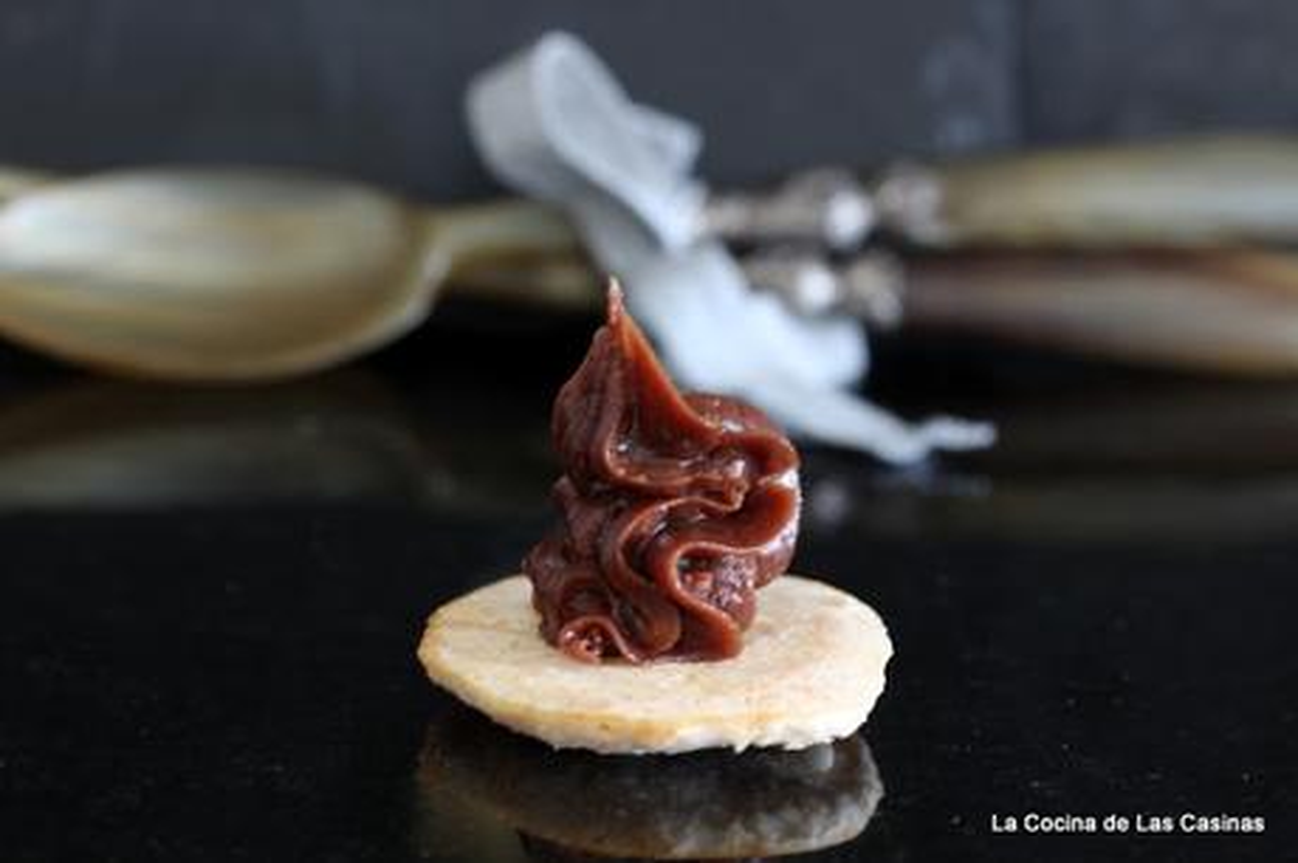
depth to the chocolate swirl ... 368 mm
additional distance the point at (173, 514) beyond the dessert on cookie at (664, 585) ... 94 mm
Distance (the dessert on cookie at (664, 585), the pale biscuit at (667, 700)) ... 16 mm
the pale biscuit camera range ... 354 mm
